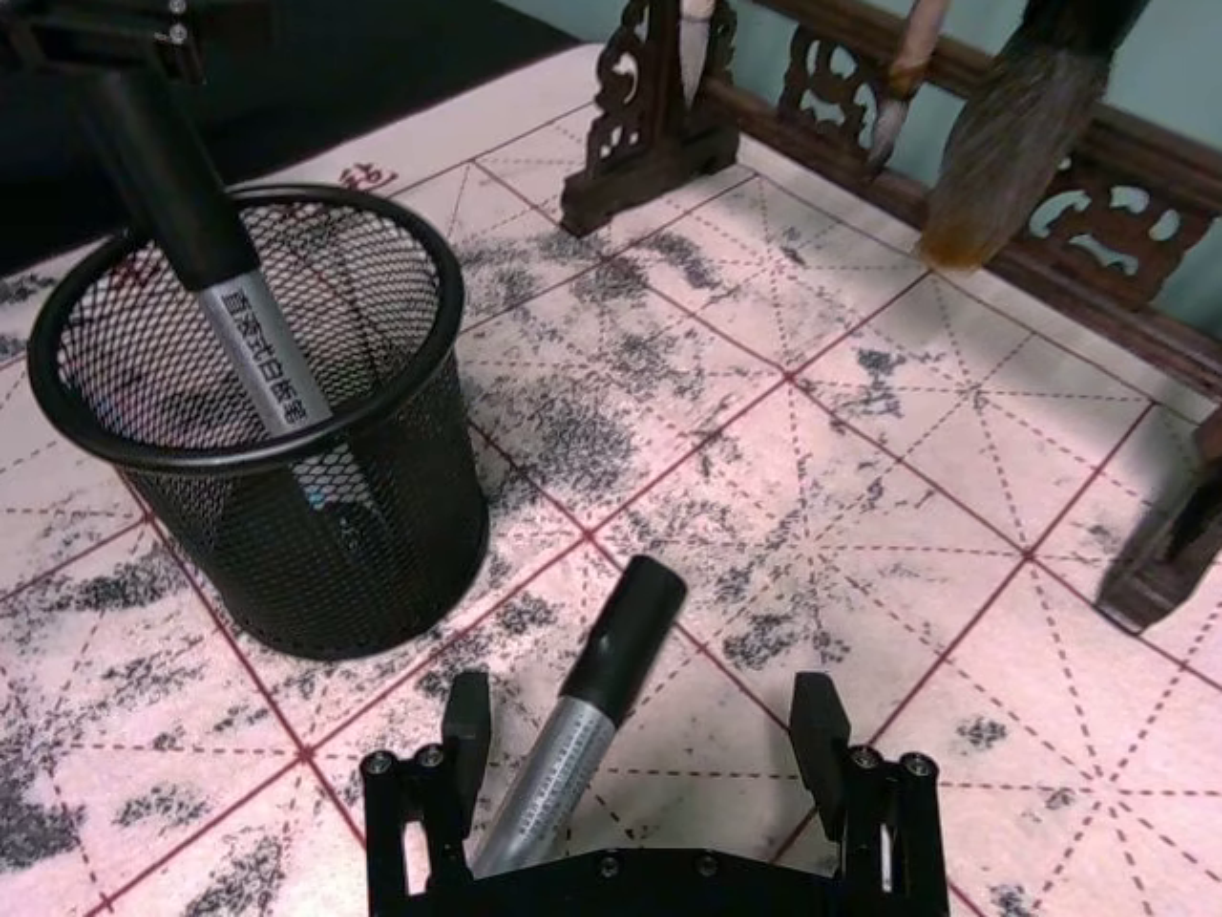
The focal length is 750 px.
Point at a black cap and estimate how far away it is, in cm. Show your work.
Location: (613, 667)
Edge pixels: (592, 704), (664, 567)
Apparent span = √((664 - 592)² + (704 - 567)²) = 155 px
True span ≈ 4.3 cm
Depth = focal length × true span / apparent span = 750 × 4.3 / 155 = 20.8 cm
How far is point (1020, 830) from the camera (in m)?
0.19
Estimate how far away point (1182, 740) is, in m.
0.21
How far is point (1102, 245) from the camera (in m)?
0.22
